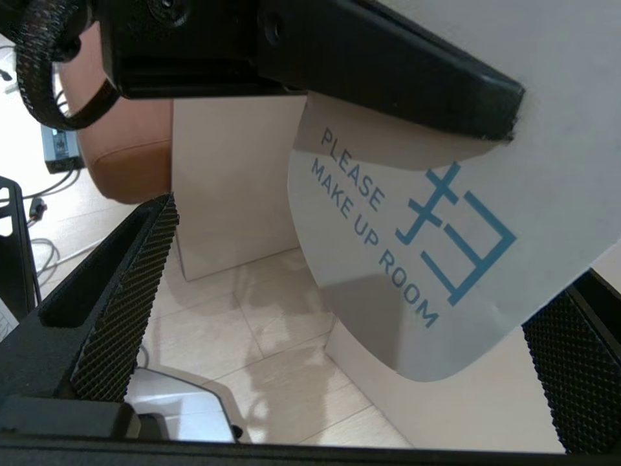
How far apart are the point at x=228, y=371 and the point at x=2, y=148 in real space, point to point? 108.4 centimeters
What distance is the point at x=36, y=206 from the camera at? 117.3 centimeters
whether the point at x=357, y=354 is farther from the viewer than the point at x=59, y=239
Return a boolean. false
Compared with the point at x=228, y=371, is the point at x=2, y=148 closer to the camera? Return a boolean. false
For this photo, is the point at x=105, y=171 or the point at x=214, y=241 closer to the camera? the point at x=105, y=171
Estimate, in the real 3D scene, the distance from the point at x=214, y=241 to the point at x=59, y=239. 47.6 centimeters
